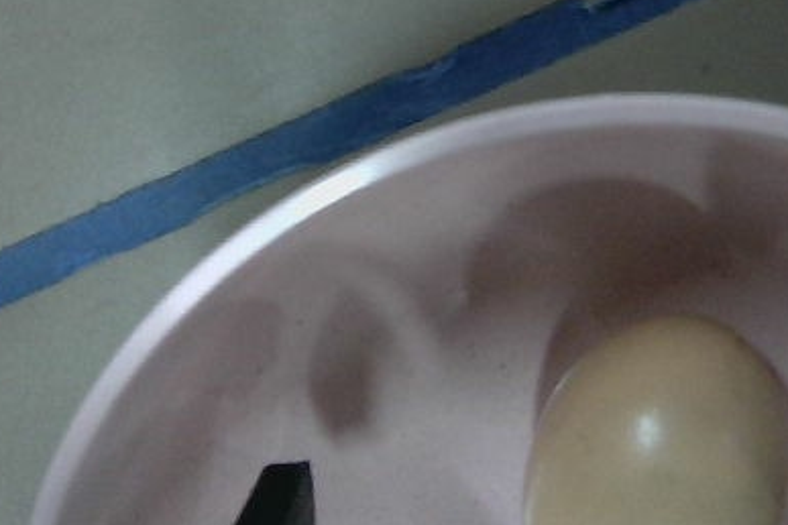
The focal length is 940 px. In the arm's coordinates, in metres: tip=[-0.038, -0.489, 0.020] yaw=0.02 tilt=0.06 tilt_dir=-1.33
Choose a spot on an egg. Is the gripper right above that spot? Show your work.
Egg: pixel (660, 475)
Going straight down, the gripper lands at: (569, 491)
Gap right in the picture ≈ 0.012 m
Gap up in the picture ≈ 0.010 m
Picture right, in the arm's axes = (cos(yaw), sin(yaw)) = (cos(0.02), sin(0.02)) = (1.000, 0.020)
Picture up, in the arm's axes = (-sin(yaw), cos(yaw)) = (-0.020, 1.000)
Move = gap right × picture right + gap up × picture up = 0.012 × (1.000, 0.020) + 0.010 × (-0.020, 1.000) = (0.012, 0.010) m
Goal = tip + move = (-0.038, -0.489) + (0.012, 0.010) = (-0.026, -0.479) m
Length of the move = √(0.012² + 0.010²) = 0.016 m
Lined up (within 0.02 m)? 0.016 < 0.02, so yes
